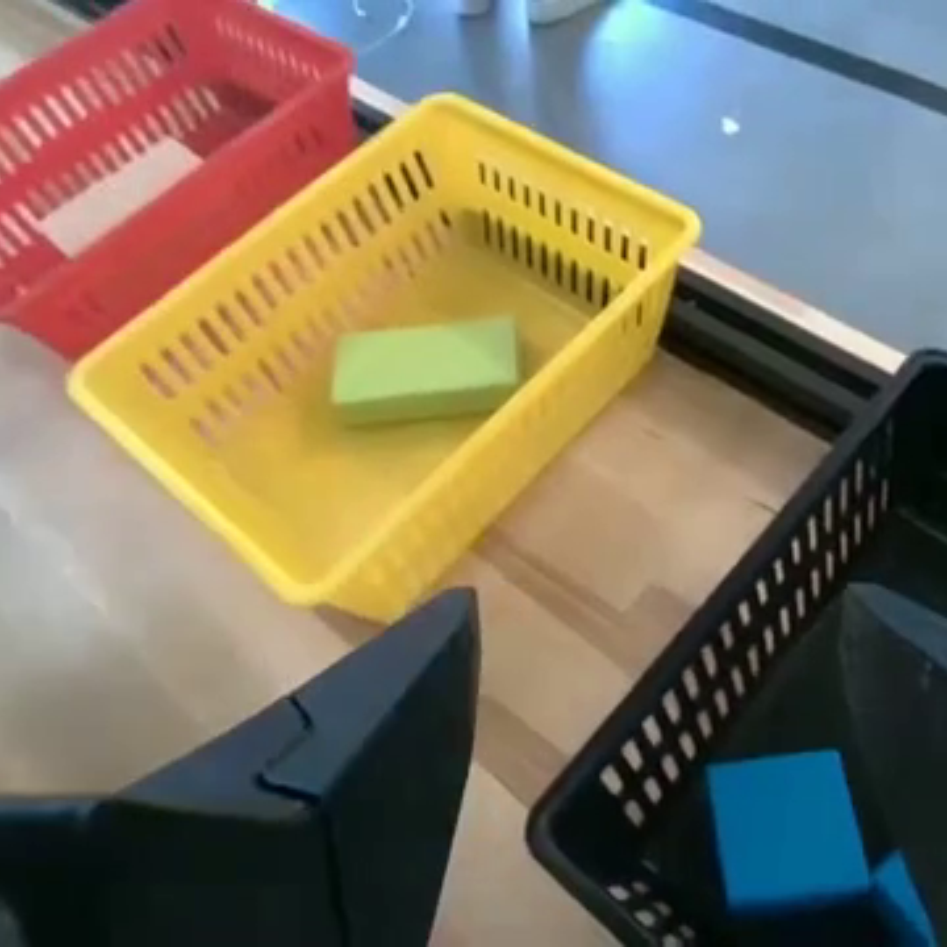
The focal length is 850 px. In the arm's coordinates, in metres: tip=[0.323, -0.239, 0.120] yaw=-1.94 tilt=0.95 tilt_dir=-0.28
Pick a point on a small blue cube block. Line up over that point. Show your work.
Small blue cube block: at (787, 827)
Spot straight below the gripper: (687, 828)
Error right in the image ≈ 0.021 m
Error up in the image ≈ -0.006 m
Image right, in the arm's axes = (cos(yaw), sin(yaw)) = (cos(-1.94), sin(-1.94)) = (-0.361, -0.933)
Image up, in the arm's axes = (-sin(yaw), cos(yaw)) = (0.933, -0.361)
Move = error right × image right + error up × image up = 0.021 × (-0.361, -0.933) + (-0.006) × (0.933, -0.361) = (-0.013, -0.017) m
Goal = tip + move = (0.323, -0.239) + (-0.013, -0.017) = (0.310, -0.256) m
Length of the move = √((-0.013)² + (-0.017)²) = 0.021 m
Lined up to begin with (within 0.02 m)? 0.021 ≥ 0.02, so no
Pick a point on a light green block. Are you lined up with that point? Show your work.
Light green block: at (419, 372)
Spot straight below the gripper: (687, 828)
Error right in the image ≈ -0.077 m
Error up in the image ≈ 0.136 m
Image right, in the arm's axes = (cos(yaw), sin(yaw)) = (cos(-1.94), sin(-1.94)) = (-0.361, -0.933)
Image up, in the arm's axes = (-sin(yaw), cos(yaw)) = (0.933, -0.361)
Move = error right × image right + error up × image up = -0.077 × (-0.361, -0.933) + 0.136 × (0.933, -0.361) = (0.155, 0.023) m
Goal = tip + move = (0.323, -0.239) + (0.155, 0.023) = (0.478, -0.216) m
Length of the move = √(0.155² + 0.023²) = 0.157 m
Lined up (within 0.02 m)? 0.157 ≥ 0.02, so no
